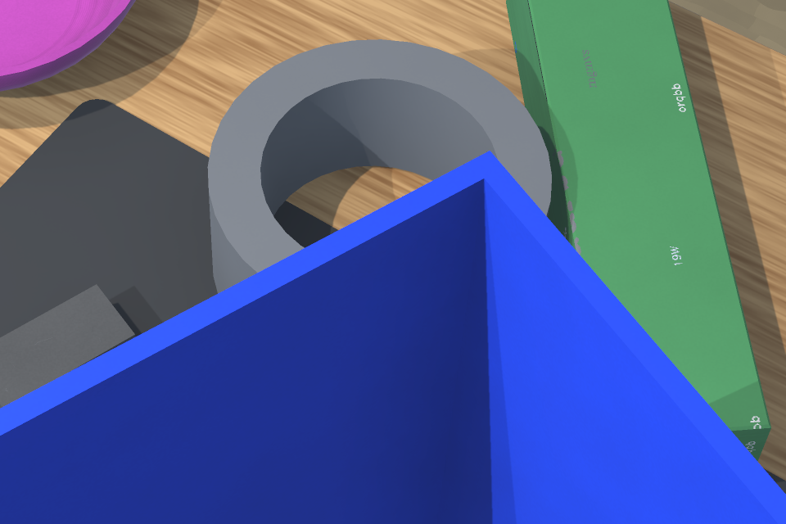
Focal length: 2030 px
Check whether the distance from the camera to the block at (59, 343) exceeds 0.3 meters.
a) Yes
b) No

a)

Check whether the distance from the camera to the point at (363, 446) exceeds 1 meter.
a) Yes
b) No

b)

Check whether the distance from the camera to the point at (353, 183) exceeds 1.5 meters.
a) No
b) Yes

a)

Check whether the distance from the camera to the point at (393, 196) exceeds 0.33 meters.
a) Yes
b) No

a)

Check whether the distance from the camera to the point at (211, 42) exceeds 1 meter.
a) No
b) Yes

a)

